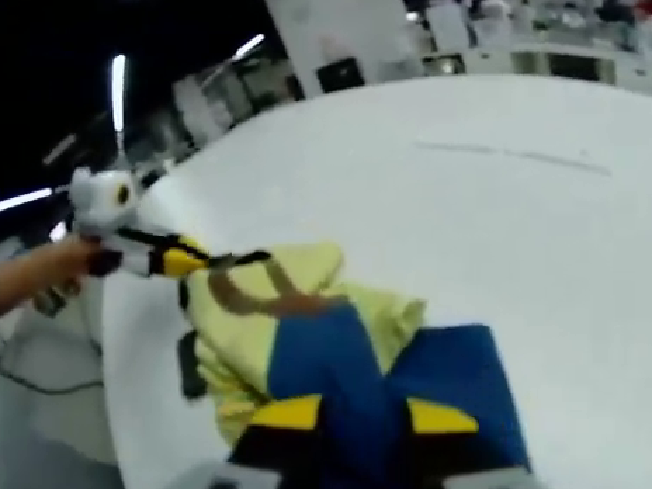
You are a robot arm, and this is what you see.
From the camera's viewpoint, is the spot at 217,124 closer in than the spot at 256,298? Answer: No
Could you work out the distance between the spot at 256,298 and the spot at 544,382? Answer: Approx. 19.1 cm
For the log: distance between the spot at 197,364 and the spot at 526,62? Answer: Approx. 273.5 cm
